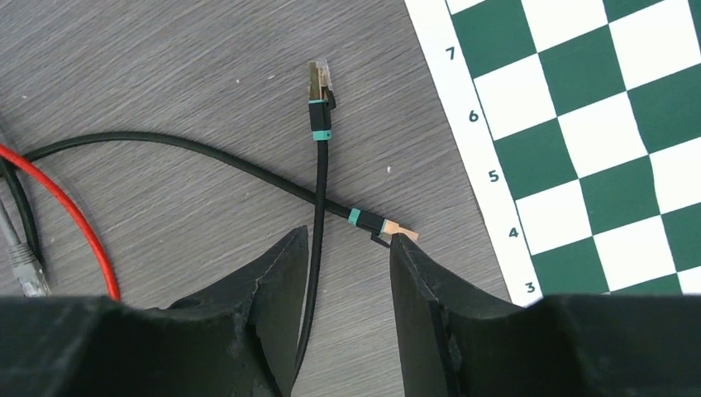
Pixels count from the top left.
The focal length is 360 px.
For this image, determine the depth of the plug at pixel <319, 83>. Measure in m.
0.206 meters
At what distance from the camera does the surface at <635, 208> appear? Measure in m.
0.204 meters
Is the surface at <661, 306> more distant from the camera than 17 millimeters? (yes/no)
yes
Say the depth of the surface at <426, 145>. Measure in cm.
21.5 centimeters
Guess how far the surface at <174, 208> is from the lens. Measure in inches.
9.6 inches
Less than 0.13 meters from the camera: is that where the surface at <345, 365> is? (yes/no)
no
